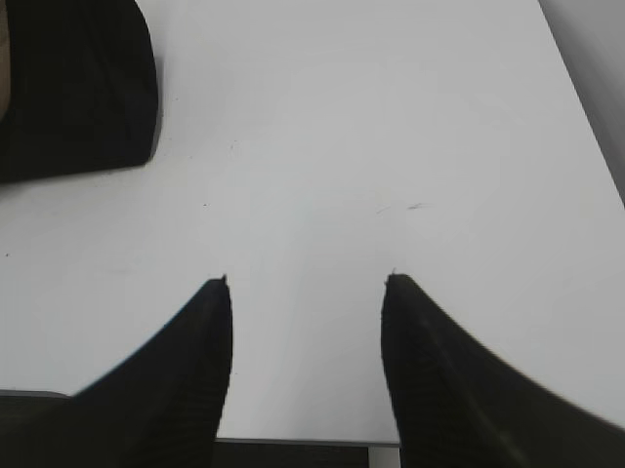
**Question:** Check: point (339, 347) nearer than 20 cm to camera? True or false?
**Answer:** False

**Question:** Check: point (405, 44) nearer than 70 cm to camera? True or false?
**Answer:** True

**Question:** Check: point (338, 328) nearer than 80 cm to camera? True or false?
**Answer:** True

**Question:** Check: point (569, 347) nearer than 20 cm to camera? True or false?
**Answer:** False

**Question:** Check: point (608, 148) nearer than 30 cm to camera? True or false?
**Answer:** False

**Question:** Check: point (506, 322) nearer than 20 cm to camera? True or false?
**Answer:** False

